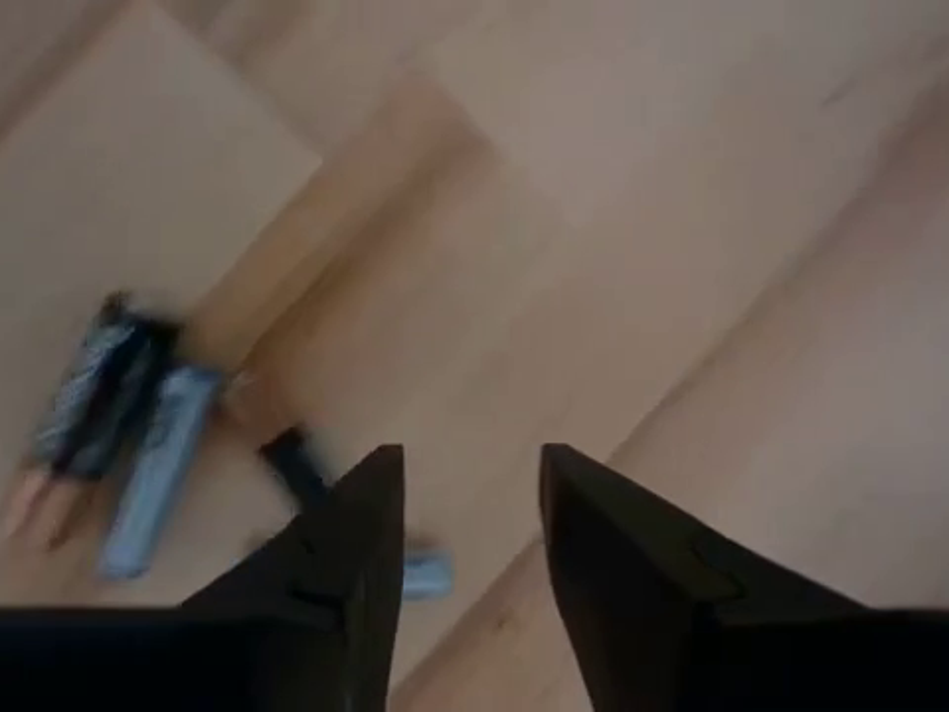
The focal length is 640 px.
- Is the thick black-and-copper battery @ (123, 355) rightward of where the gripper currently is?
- nope
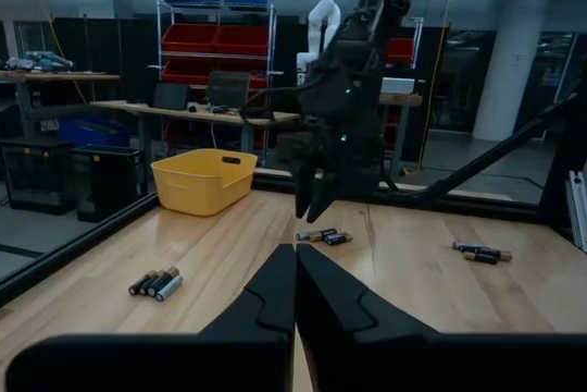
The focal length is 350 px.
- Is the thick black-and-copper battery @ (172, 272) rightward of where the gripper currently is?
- nope
